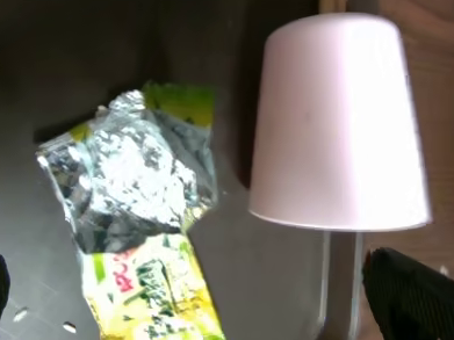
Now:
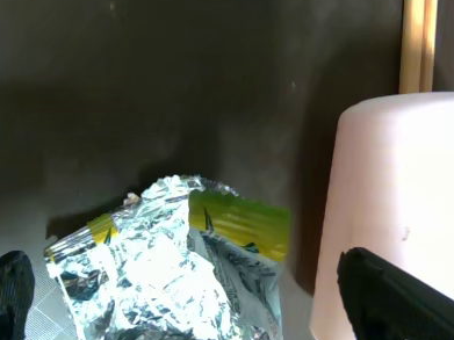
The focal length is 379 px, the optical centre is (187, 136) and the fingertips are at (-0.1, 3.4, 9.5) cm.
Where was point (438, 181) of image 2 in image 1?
[331, 79]
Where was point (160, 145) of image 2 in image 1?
[122, 68]
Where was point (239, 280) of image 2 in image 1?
[182, 147]
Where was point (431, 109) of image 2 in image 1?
[327, 26]
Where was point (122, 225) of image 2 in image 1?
[95, 128]
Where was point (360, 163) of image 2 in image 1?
[277, 73]
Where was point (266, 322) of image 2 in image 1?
[201, 177]
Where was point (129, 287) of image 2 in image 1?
[103, 176]
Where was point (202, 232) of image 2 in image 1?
[153, 111]
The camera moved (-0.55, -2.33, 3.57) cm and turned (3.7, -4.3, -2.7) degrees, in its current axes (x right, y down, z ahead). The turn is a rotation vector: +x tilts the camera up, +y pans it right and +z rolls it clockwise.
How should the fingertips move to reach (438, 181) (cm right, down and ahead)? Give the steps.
Match in image 1: (331, 79)
Lens distortion: small
Without the rotation = (331, 79) rotated by (-3.7, 4.3, 2.7) degrees = (365, 110)
Parallax in x = 365 - 438 = -73 px
Pixels from centre = 365 - 187 = 178 px
Depth = (focal length * move right - pixels from centre * move ahead) / parallax = (379 * (-0.55) - 178 * 3.57) / (-73) = (-208.45 - 635.46) / (-73) = -843.91 / (-73) = 11.6 cm
Right of the camera = (x - centre x) * depth / focal length = (438 - 187) * 11.6 / 379 = 7.7 cm
Down from the camera = (y - centre y) * depth / focal length = (181 - 136) * 11.6 / 379 = 1.4 cm
From the fingertips = (right, down, depth) - fingertips = (7.7, 1.4, 11.6) - (-0.1, 3.4, 9.5) = (7.8, -2.0, 2.1) cm
Between the fingers? no
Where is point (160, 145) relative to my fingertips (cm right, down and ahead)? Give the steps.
Match in image 1: (122, 68)
Lens distortion: small
Without the rotation = (122, 68) rotated by (-3.7, 4.3, 2.7) degrees = (154, 91)
Parallax in y = 91 - 145 = -54 px
Pixels from centre = 91 - 136 = -45 px
Depth = (focal length * move down - pixels from centre * move ahead) / parallax = (379 * (-2.33) - (-45) * 3.57) / (-54) = (-883.07 - (-160.65)) / (-54) = -722.42 / (-54) = 13.4 cm
Right of the camera = (x - centre x) * depth / focal length = (160 - 187) * 13.4 / 379 = -1.0 cm
Down from the camera = (y - centre y) * depth / focal length = (145 - 136) * 13.4 / 379 = 0.3 cm
From the fingertips = (right, down, depth) - fingertips = (-1.0, 0.3, 13.4) - (-0.1, 3.4, 9.5) = (-0.9, -3.1, 3.9) cm
Between the fingers? no
